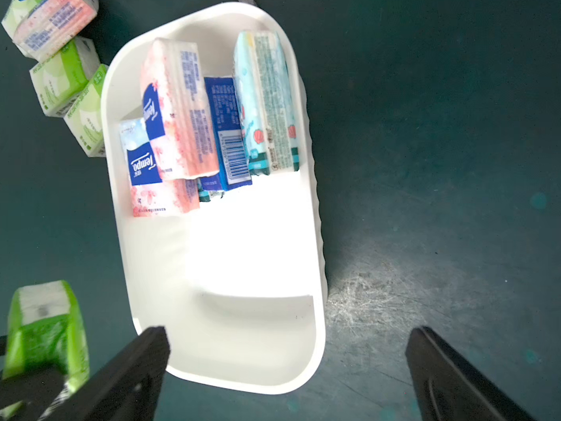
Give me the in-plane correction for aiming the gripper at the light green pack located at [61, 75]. 23.9 centimetres left / 6.8 centimetres up
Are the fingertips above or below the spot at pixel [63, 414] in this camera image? above
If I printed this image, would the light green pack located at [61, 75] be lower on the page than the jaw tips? no
